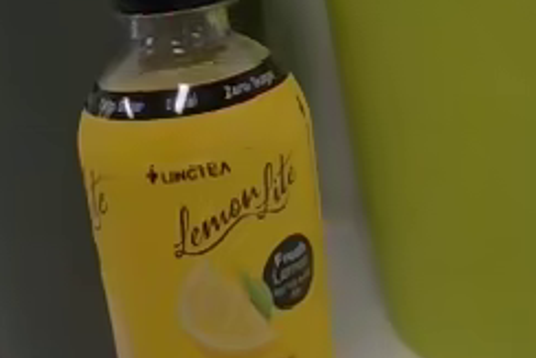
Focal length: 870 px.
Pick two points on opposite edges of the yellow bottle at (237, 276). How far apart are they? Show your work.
True size ≈ 5.8 cm
Opposite edges: (108, 298), (323, 262)
Apparent size = sqrt((323 - 108)^2 + (298 - 262)^2) = 218 px
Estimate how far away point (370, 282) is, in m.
0.445
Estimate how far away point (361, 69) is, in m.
0.337
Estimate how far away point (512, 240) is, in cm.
32.0
